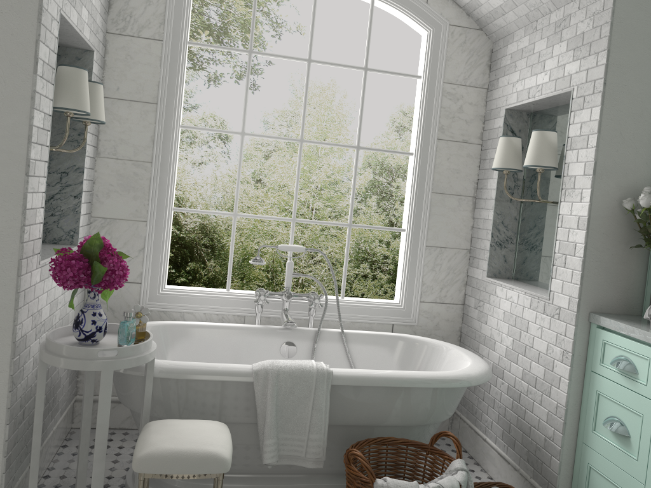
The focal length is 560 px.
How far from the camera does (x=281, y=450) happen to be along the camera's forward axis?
2.55 m

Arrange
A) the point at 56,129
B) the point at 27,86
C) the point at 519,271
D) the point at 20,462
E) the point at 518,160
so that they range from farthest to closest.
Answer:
the point at 519,271 > the point at 518,160 > the point at 56,129 > the point at 20,462 > the point at 27,86

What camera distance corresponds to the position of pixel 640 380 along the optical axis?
7.89 ft

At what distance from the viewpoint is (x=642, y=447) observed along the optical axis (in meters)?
2.35

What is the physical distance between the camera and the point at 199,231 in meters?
8.55

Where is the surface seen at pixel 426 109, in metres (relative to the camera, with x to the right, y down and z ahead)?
(0.68, -0.75, 3.79)

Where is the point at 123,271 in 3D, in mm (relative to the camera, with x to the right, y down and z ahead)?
(-831, 209, 2320)

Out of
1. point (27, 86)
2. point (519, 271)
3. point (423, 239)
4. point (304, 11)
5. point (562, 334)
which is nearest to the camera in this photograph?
point (27, 86)

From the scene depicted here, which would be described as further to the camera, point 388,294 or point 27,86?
point 388,294

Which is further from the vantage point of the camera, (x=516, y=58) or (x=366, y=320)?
(x=366, y=320)

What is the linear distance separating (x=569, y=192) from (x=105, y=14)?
279 cm

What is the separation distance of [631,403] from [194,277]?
6978 millimetres

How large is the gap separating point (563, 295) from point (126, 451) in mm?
2570

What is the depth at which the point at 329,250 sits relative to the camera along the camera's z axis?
895 cm

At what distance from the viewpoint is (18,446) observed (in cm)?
242

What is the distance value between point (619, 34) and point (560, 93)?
417mm

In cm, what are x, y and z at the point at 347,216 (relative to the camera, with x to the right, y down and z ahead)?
(35, -5, 897)

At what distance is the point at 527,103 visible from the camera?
3.36 meters

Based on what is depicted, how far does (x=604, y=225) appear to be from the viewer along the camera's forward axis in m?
2.73

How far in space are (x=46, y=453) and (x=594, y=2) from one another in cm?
362

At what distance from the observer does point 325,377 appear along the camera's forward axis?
2.59m

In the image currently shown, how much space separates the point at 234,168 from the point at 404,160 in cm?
272

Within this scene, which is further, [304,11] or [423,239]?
[304,11]
